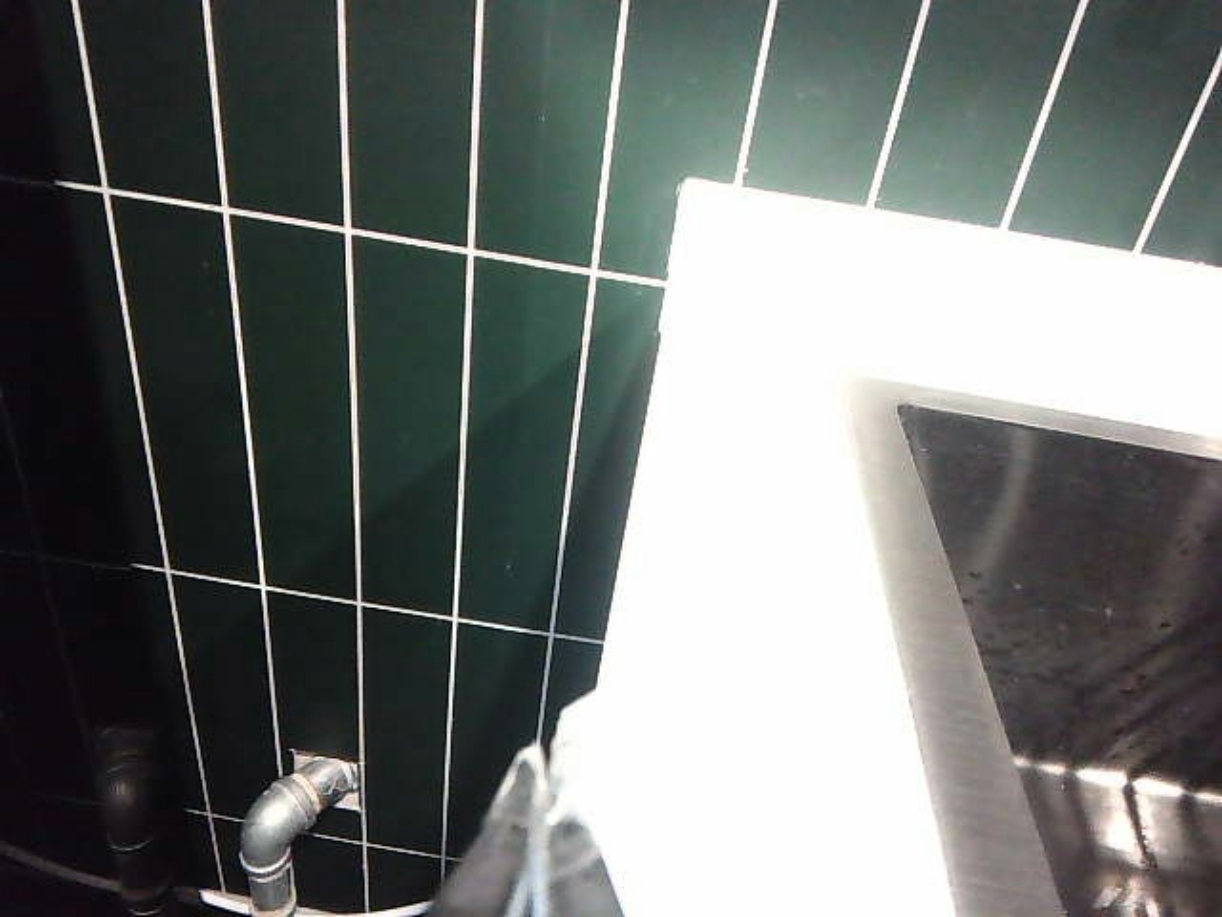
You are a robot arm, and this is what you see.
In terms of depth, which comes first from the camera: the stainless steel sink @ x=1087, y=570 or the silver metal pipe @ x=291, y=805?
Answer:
the stainless steel sink
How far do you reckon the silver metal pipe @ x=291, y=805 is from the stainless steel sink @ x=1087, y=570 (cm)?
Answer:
64.5 cm
